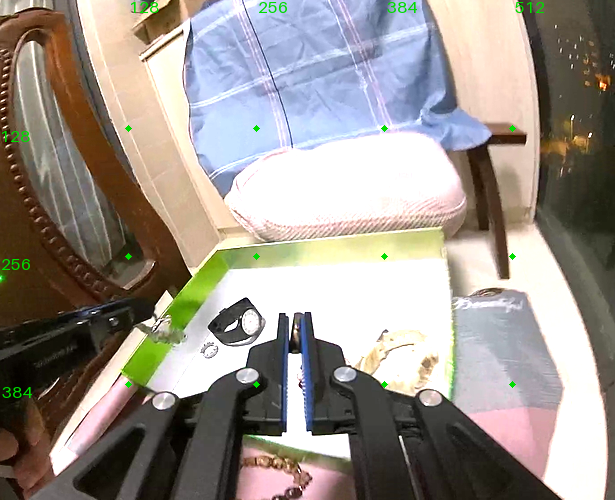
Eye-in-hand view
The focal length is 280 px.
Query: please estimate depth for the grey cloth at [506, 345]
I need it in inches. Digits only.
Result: 7.2
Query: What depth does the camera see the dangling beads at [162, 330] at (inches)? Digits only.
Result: 9.5
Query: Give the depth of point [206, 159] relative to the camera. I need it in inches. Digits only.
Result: 35.5
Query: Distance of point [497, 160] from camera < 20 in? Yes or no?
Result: No.
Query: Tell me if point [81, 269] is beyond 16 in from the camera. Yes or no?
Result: No.
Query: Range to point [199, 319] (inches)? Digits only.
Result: 12.3
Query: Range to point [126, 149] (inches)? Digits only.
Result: 39.6
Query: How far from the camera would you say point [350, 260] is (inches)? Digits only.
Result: 11.5
